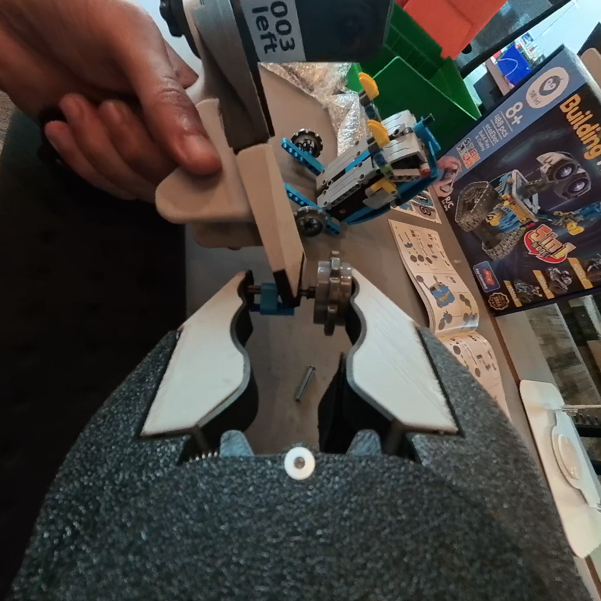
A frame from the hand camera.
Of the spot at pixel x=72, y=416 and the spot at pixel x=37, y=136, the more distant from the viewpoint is the spot at pixel x=37, y=136.
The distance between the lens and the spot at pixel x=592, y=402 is 250.5 centimeters.
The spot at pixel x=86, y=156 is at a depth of 13.5 centimeters.
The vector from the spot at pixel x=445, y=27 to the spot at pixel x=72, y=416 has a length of 82.9 centimeters.
